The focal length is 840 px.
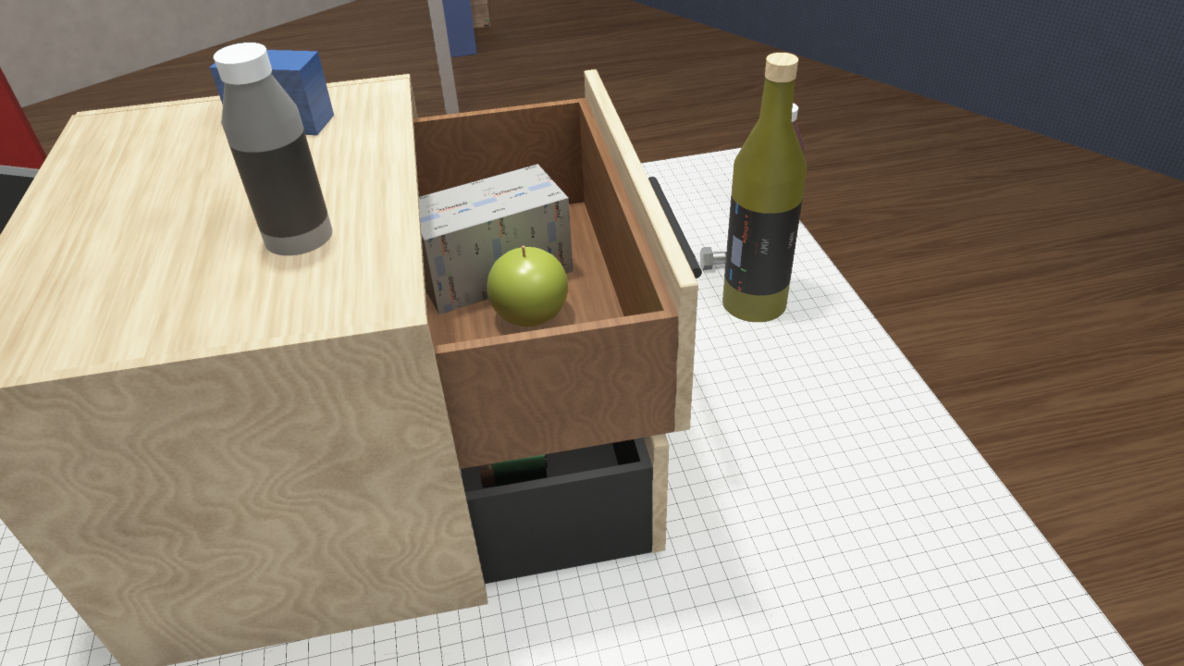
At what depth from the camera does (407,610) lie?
70.1 cm

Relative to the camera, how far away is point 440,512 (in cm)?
62.9

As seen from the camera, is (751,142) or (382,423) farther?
(751,142)

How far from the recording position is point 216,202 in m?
0.628

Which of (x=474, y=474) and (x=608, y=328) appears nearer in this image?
(x=608, y=328)

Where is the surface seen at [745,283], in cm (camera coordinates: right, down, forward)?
(17.3, -5.6, 95.0)

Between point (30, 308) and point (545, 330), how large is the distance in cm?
32.8

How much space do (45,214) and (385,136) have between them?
25.5cm

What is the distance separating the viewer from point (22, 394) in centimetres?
48.9

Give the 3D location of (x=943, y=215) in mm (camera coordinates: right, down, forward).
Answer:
(1113, -374, 2674)

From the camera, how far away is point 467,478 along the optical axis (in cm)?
80.8

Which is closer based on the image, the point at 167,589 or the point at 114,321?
the point at 114,321

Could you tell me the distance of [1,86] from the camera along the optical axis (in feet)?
8.228

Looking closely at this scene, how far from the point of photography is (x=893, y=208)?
2.712 metres

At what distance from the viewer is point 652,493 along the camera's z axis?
687 mm

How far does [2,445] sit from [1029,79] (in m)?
3.255

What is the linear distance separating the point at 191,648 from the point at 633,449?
391 mm
